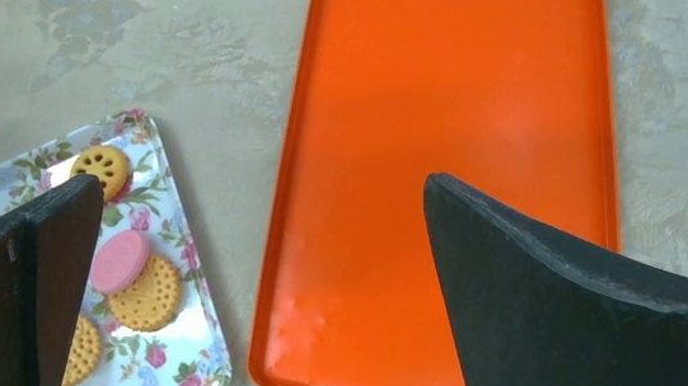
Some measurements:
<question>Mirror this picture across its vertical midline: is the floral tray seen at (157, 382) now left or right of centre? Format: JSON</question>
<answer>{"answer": "right"}</answer>
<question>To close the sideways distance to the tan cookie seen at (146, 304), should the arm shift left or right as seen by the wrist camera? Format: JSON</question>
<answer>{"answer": "left"}</answer>
